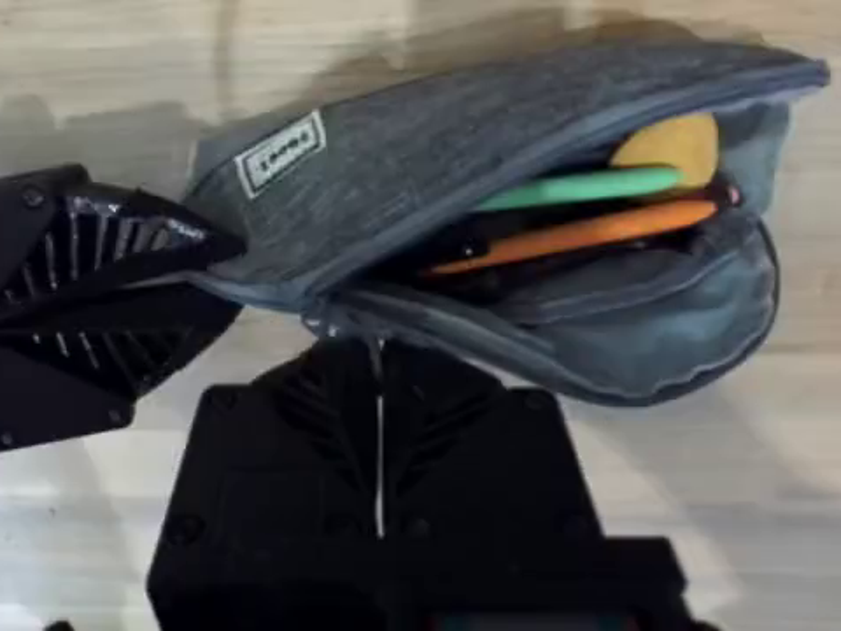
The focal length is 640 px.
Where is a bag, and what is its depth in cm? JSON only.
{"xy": [335, 183], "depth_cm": 21.9}
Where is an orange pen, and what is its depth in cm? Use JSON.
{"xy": [666, 218], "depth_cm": 23.5}
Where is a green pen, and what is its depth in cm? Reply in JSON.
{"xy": [645, 181], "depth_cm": 23.8}
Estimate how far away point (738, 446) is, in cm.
33.3
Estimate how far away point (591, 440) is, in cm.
33.7
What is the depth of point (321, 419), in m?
0.139
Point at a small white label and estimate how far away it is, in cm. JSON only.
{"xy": [268, 160], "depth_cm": 23.4}
